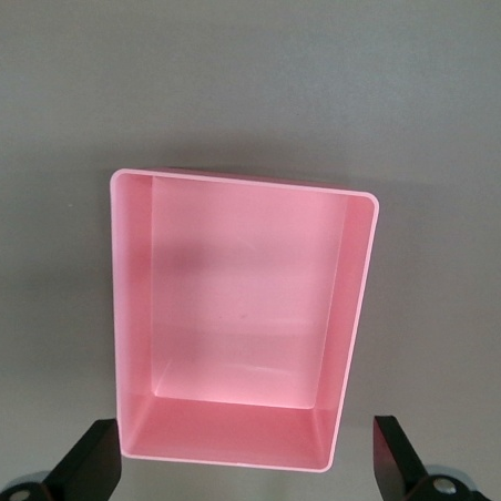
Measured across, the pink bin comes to 0.25 meters.
